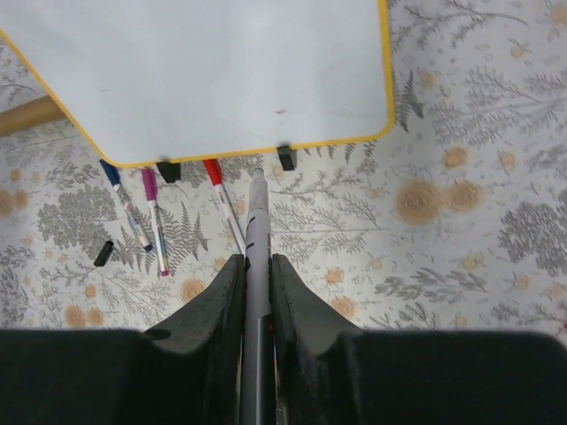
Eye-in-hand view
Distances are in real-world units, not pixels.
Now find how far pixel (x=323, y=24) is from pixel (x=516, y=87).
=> Roughly 197 mm in a straight line.
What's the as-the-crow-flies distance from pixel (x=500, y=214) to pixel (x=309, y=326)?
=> It comes to 362 mm.
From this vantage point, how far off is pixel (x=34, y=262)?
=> I'd say 569 mm.
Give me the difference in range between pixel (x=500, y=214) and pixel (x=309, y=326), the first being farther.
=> 300 mm, approximately.
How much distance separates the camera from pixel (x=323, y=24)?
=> The depth is 304 mm.
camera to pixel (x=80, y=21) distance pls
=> That's 327 mm.
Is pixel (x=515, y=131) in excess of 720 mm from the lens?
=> No.
